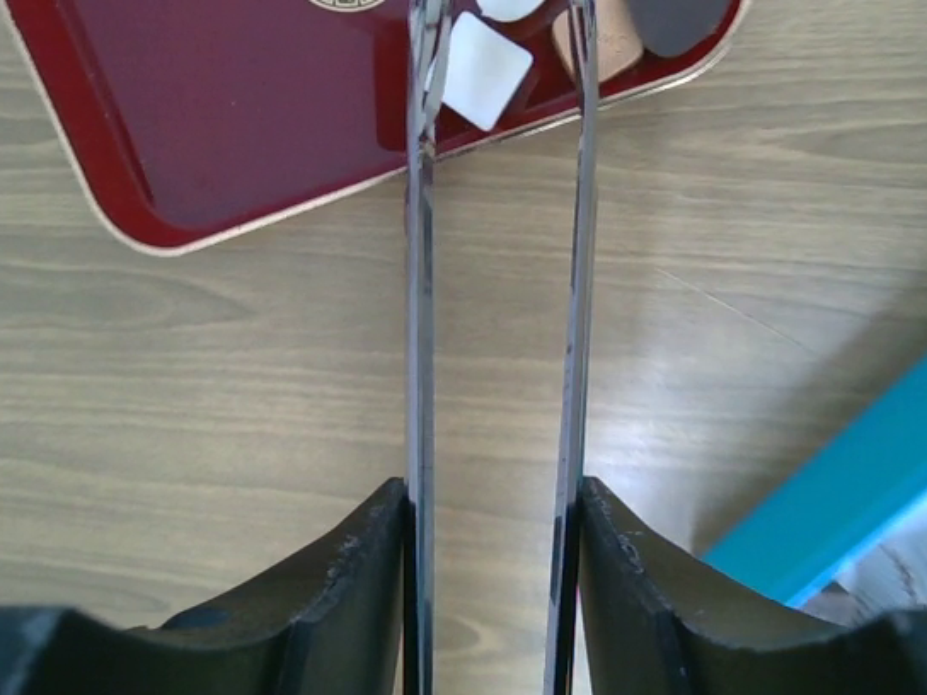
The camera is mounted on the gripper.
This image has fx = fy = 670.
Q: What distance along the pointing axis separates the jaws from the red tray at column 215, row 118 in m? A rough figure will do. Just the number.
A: 0.16
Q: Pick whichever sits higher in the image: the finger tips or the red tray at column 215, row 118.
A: the red tray at column 215, row 118
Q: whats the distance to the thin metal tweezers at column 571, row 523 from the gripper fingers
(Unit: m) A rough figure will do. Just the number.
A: 0.02
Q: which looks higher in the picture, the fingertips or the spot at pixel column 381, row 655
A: the fingertips
